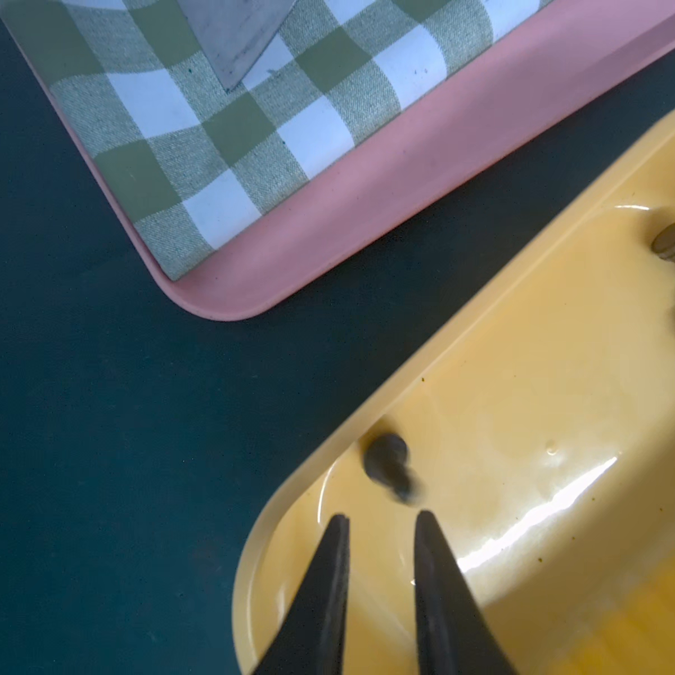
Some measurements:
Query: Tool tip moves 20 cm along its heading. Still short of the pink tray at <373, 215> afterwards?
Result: Nope.
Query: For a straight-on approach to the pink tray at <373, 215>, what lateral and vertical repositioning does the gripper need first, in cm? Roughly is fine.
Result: Left by 0 cm and up by 6 cm.
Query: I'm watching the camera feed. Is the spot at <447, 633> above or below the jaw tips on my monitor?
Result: Below.
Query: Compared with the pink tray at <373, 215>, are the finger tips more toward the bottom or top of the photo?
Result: Bottom.
